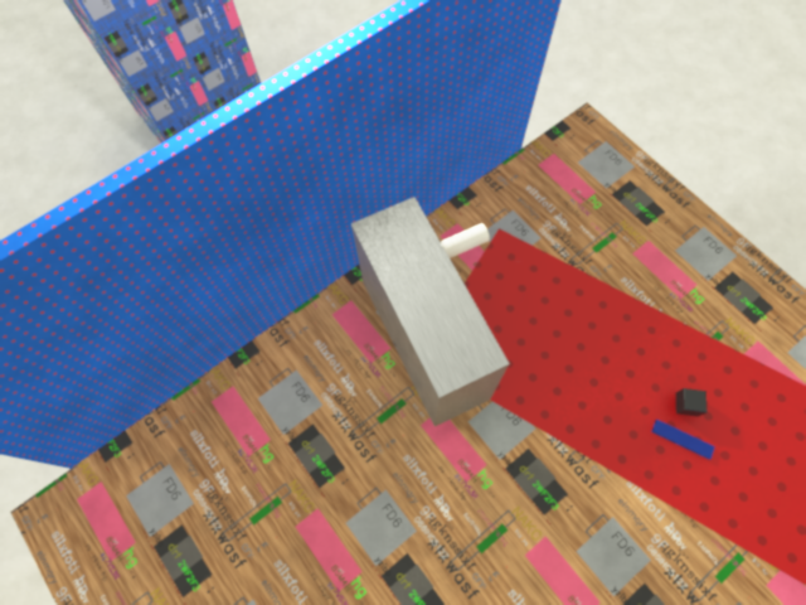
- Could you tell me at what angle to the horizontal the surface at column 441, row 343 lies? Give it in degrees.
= 0
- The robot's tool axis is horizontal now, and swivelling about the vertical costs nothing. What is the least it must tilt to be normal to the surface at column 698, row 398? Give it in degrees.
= 90
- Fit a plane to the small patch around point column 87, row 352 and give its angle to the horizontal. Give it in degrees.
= 90
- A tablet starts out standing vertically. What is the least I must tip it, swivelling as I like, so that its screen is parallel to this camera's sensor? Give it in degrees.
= 68
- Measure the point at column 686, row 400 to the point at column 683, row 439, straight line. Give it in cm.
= 4.7
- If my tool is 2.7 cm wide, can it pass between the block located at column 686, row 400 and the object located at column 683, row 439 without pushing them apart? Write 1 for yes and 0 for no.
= 0
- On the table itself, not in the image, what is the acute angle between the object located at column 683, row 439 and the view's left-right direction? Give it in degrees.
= 27
